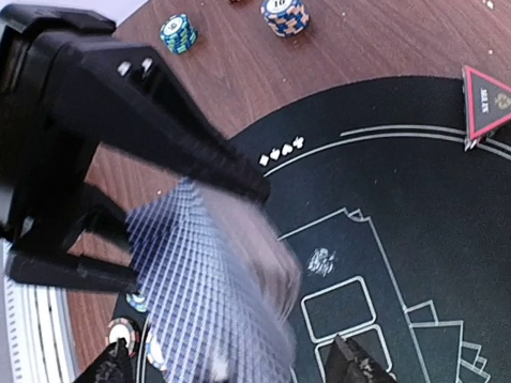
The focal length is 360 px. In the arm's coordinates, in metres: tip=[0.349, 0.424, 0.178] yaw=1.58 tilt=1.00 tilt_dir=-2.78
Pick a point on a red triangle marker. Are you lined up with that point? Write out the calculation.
Red triangle marker: at (495, 104)
Where the gripper would land if it went straight down: (231, 360)
Gap right in the picture ~ 0.139 m
Gap up in the picture ~ 0.137 m
Picture right, in the arm's axes = (cos(yaw), sin(yaw)) = (cos(1.58), sin(1.58)) = (-0.009, 1.000)
Picture up, in the arm's axes = (-sin(yaw), cos(yaw)) = (-1.000, -0.009)
Move = gap right * picture right + gap up * picture up = 0.139 * (-0.009, 1.000) + 0.137 * (-1.000, -0.009) = (-0.138, 0.138) m
Target = tip + move = (0.349, 0.424) + (-0.138, 0.138) = (0.211, 0.562) m
Length of the move = sqrt((-0.138)**2 + 0.138**2) = 0.195 m
Lined up (within 0.02 m)? 0.195 >= 0.02, so no
